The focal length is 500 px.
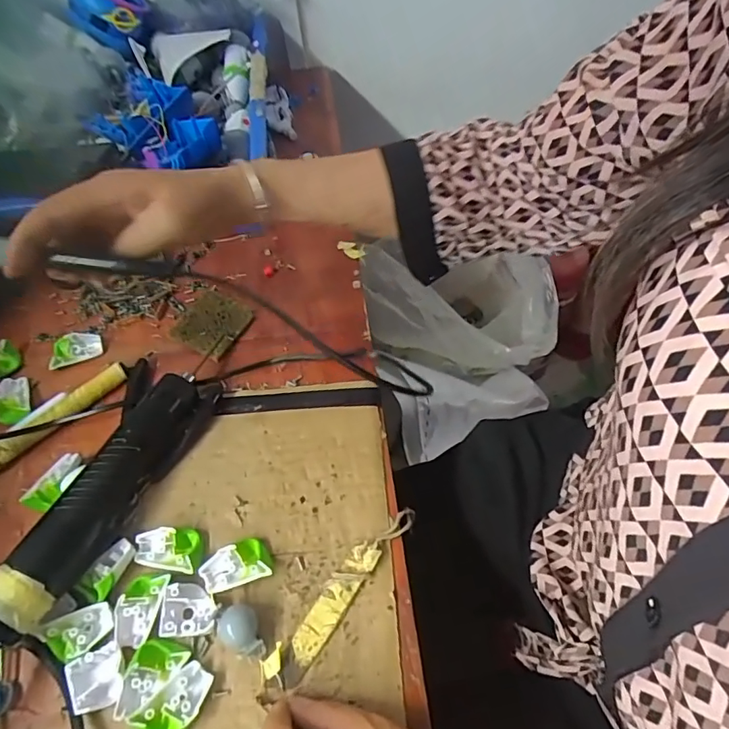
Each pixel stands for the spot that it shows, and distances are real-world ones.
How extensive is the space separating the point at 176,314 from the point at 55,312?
0.123m

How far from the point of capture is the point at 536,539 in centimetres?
36.7

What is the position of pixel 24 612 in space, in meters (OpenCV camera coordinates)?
(-0.196, 0.143, 0.289)

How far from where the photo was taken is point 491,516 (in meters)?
0.474

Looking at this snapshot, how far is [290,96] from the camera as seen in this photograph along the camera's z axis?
0.646 meters

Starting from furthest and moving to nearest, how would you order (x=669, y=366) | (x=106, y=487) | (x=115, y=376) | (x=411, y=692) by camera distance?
1. (x=115, y=376)
2. (x=106, y=487)
3. (x=411, y=692)
4. (x=669, y=366)

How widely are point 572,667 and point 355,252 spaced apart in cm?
38.6

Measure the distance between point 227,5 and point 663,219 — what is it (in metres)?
0.571

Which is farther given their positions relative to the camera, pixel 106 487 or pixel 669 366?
pixel 106 487

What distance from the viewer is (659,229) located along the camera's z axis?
197 millimetres

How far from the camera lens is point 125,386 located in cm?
43.1

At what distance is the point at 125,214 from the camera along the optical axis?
307mm

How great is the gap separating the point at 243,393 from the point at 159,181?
180 mm

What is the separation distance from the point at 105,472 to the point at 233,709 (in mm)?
170

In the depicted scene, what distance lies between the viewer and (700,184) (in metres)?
0.185

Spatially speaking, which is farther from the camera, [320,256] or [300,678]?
[320,256]

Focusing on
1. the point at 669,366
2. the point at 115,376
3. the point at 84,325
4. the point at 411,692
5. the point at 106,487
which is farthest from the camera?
the point at 84,325

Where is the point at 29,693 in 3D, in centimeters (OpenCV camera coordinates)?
(-20.8, 20.4, 31.1)

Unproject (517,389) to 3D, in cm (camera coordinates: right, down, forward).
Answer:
(22.8, 3.7, 75.0)

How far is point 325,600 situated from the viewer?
327mm

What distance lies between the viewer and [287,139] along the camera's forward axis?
616 mm

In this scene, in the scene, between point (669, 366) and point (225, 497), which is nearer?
point (669, 366)

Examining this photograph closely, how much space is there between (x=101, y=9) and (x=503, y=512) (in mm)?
682
